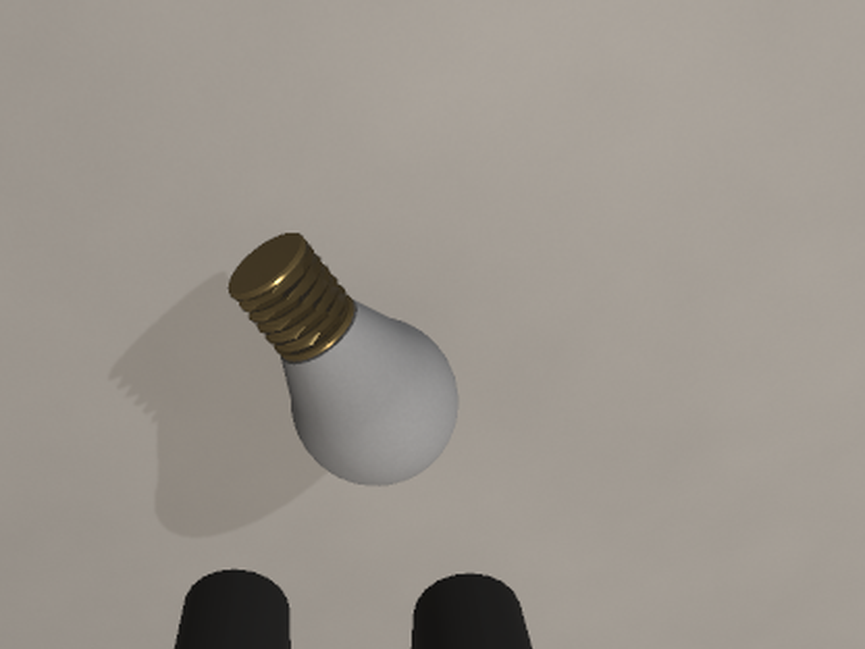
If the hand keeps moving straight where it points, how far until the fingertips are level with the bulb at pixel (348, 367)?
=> 4.9 centimeters from the fingertips.
